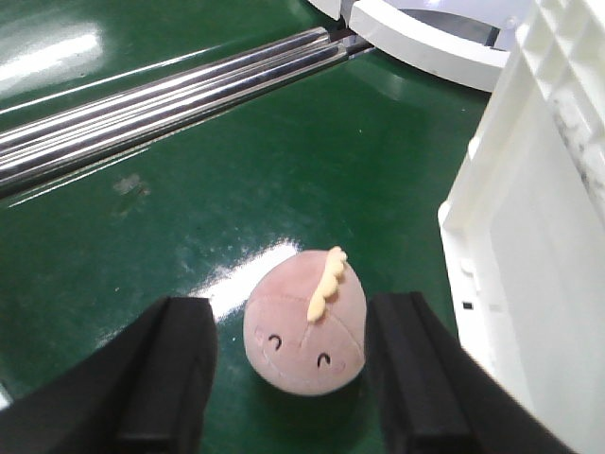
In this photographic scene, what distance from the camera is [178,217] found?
40.9cm

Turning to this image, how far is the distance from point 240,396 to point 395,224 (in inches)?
7.63

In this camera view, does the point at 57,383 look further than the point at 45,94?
No

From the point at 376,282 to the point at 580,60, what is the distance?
8.48 inches

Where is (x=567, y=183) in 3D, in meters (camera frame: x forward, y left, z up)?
(0.251, -0.148, 0.013)

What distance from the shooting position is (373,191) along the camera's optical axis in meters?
0.43

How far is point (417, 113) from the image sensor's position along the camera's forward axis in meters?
0.51

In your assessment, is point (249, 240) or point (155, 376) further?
point (249, 240)

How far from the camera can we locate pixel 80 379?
7.5cm

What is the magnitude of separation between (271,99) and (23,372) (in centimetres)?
34.6

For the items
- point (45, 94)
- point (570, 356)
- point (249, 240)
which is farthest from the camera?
point (45, 94)

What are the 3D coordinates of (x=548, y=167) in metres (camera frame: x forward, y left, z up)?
(0.274, -0.150, 0.023)

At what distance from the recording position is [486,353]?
1.073 ft

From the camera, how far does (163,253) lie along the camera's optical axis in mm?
384

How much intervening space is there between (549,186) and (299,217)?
202mm

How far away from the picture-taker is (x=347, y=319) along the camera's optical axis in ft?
0.91

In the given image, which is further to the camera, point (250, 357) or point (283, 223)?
point (283, 223)

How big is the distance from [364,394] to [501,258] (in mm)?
140

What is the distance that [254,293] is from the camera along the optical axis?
0.956 ft

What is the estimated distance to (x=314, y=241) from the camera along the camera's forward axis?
0.40m

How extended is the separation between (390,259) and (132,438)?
0.34m

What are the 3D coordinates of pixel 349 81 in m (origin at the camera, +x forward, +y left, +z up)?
(0.544, -0.068, 0.146)

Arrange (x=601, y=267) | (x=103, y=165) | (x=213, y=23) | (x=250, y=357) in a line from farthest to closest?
1. (x=213, y=23)
2. (x=103, y=165)
3. (x=250, y=357)
4. (x=601, y=267)
